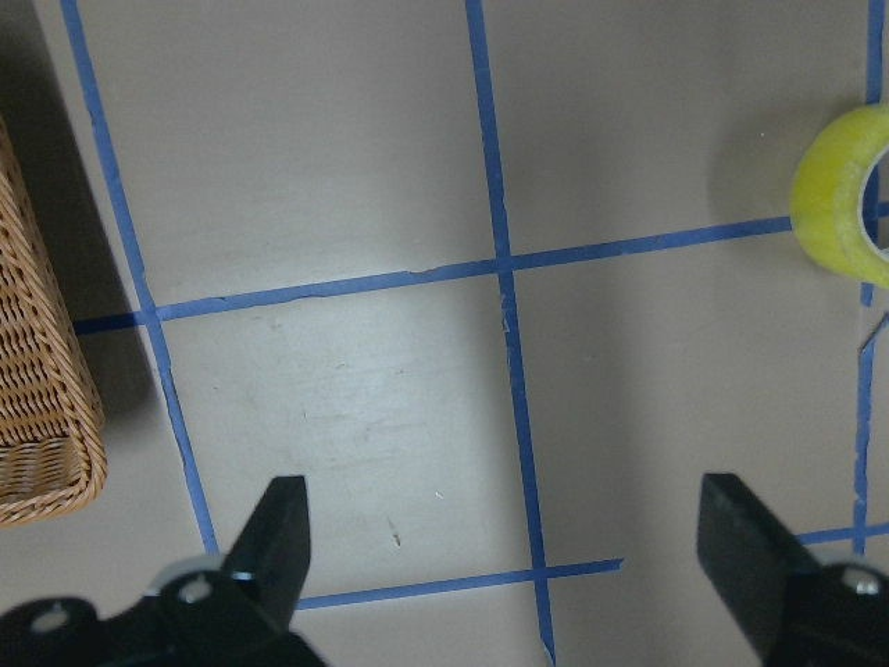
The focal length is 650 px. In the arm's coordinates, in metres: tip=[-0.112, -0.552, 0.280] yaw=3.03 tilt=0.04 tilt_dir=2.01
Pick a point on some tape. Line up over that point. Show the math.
Tape: at (838, 163)
Spot straight below the gripper: (473, 289)
Gap right in the image ≈ 0.210 m
Gap up in the image ≈ 0.077 m
Image right, in the arm's axes = (cos(yaw), sin(yaw)) = (cos(3.03), sin(3.03)) = (-0.994, 0.111)
Image up, in the arm's axes = (-sin(yaw), cos(yaw)) = (-0.111, -0.994)
Move = gap right * image right + gap up * image up = 0.210 * (-0.994, 0.111) + 0.077 * (-0.111, -0.994) = (-0.217, -0.053) m
New position = tip + move = (-0.112, -0.552) + (-0.217, -0.053) = (-0.329, -0.605) m
Distance to move = sqrt((-0.217)^2 + (-0.053)^2) = 0.223 m
Lined up before moving (within 0.02 m)? 0.223 >= 0.02, so no
